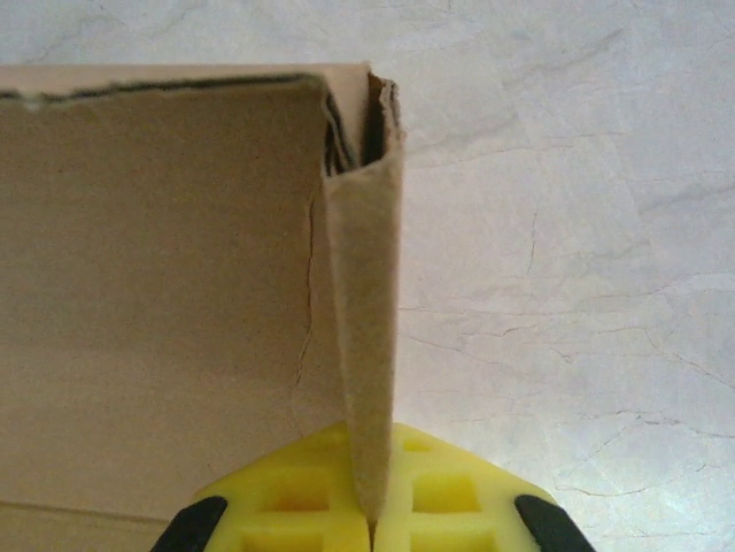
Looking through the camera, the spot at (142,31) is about 0.27 metres away.
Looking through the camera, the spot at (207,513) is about 0.06 metres away.
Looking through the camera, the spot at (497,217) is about 0.32 metres away.
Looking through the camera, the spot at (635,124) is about 0.32 metres away.
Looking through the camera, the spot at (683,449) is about 0.36 metres away.
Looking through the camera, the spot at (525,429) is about 0.34 metres away.
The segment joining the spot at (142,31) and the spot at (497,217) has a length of 0.26 metres.
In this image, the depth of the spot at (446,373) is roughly 0.32 metres.
